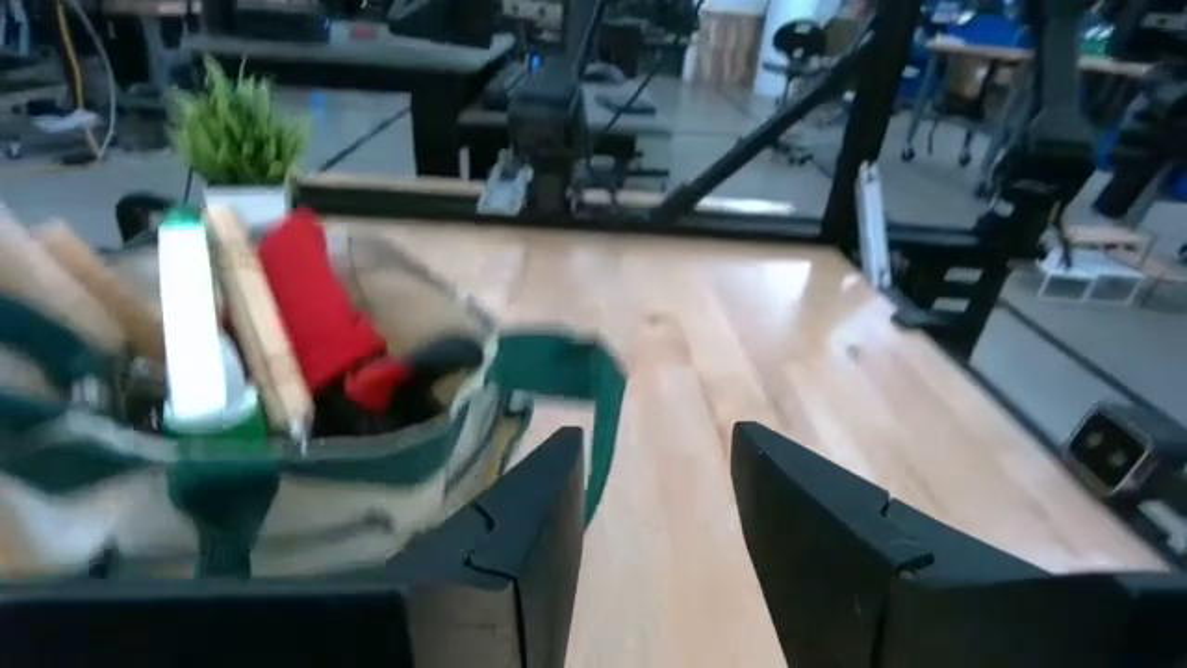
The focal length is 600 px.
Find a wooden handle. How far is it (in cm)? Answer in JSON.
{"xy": [269, 359], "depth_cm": 22.0}
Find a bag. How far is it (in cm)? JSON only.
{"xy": [134, 501], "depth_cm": 15.7}
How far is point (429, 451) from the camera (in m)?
0.18
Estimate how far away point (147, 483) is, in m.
0.16
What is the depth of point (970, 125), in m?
4.46
